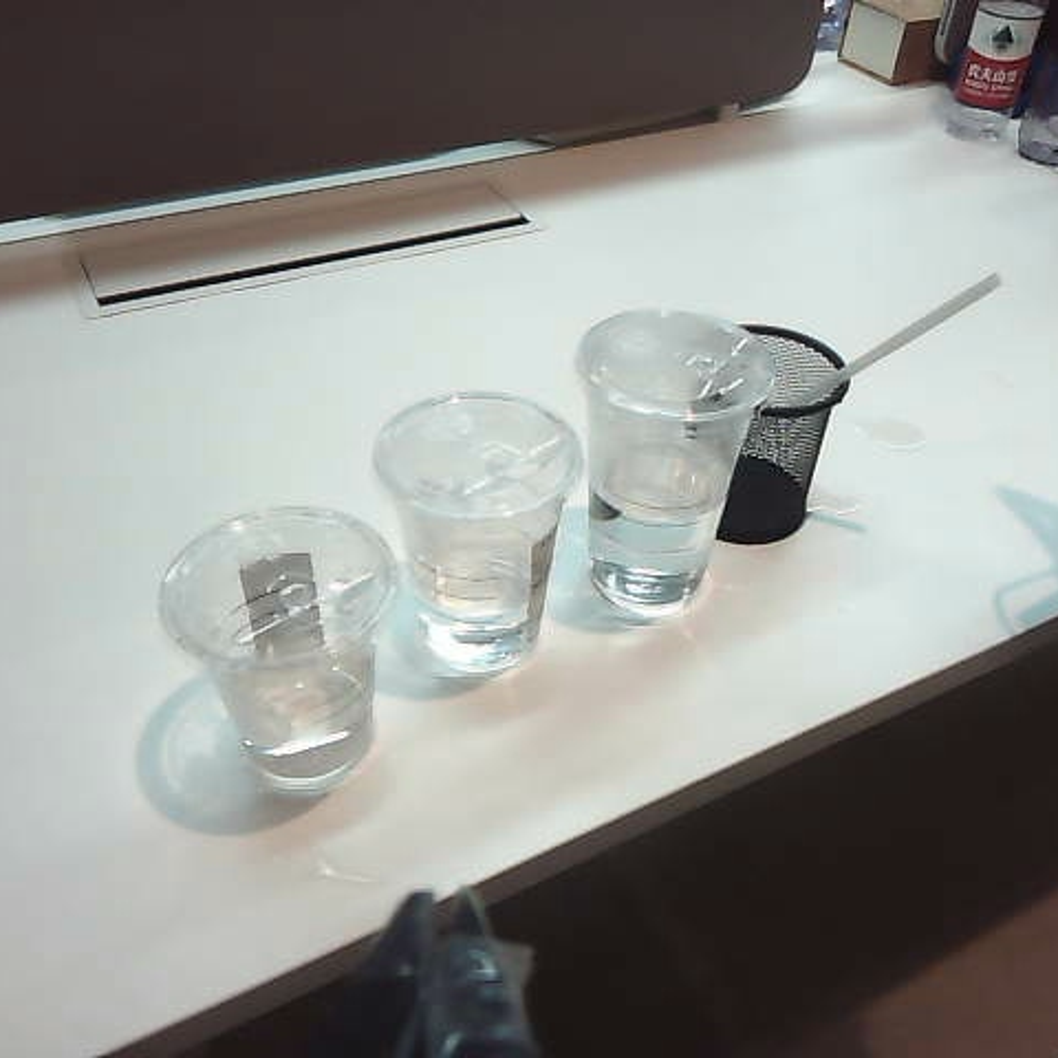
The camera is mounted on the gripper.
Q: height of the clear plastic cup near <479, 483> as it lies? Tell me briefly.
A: It stands 127 millimetres high.
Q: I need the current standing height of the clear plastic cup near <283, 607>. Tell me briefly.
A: It's 107 millimetres tall.
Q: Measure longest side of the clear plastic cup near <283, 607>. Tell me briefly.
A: It's about 120 millimetres long.
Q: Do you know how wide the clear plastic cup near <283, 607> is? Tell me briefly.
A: Maybe 82 millimetres.
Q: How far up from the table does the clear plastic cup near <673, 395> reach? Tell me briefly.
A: I'd say 148 millimetres.
